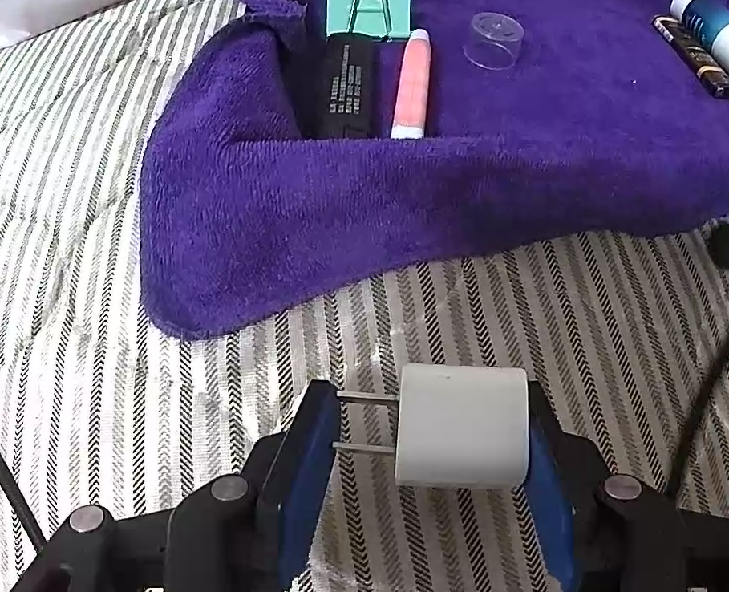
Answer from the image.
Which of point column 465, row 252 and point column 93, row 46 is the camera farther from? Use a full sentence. Comparing point column 93, row 46 and point column 465, row 252, the more distant object is point column 93, row 46.
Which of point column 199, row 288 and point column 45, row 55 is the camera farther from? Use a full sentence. Comparing point column 45, row 55 and point column 199, row 288, the more distant object is point column 45, row 55.
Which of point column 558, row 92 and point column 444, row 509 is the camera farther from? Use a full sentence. Comparing point column 444, row 509 and point column 558, row 92, the more distant object is point column 558, row 92.
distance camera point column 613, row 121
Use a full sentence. From the viewpoint of this photo, point column 613, row 121 is 19.9 cm away.
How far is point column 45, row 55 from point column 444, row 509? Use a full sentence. Between point column 45, row 55 and point column 444, row 509, the distance is 31.4 cm.
